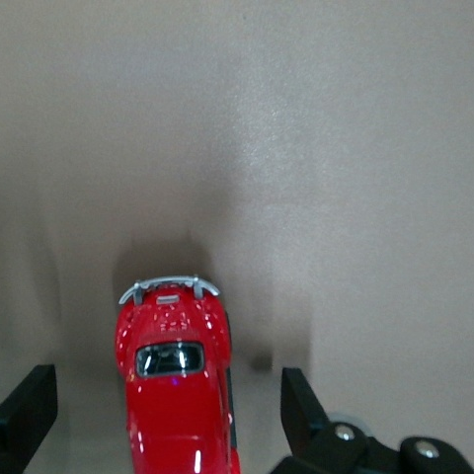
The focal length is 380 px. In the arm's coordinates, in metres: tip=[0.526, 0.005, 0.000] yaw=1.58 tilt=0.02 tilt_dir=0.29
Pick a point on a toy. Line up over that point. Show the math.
Toy: at (176, 386)
Spot straight below the gripper: (172, 377)
Gap right in the image ≈ 0.003 m
Gap up in the image ≈ 0.014 m (measured parallel to the ground, though from here the point appears below the landing spot)
Image right, in the arm's axes = (cos(yaw), sin(yaw)) = (cos(1.58), sin(1.58)) = (-0.009, 1.000)
Image up, in the arm's axes = (-sin(yaw), cos(yaw)) = (-1.000, -0.009)
Move = gap right × image right + gap up × image up = 0.003 × (-0.009, 1.000) + 0.014 × (-1.000, -0.009) = (-0.014, 0.003) m
Goal = tip + move = (0.526, 0.005) + (-0.014, 0.003) = (0.512, 0.008) m
Distance to move = √((-0.014)² + 0.003²) = 0.014 m
Lined up to begin with (within 0.02 m)? 0.014 < 0.02, so yes
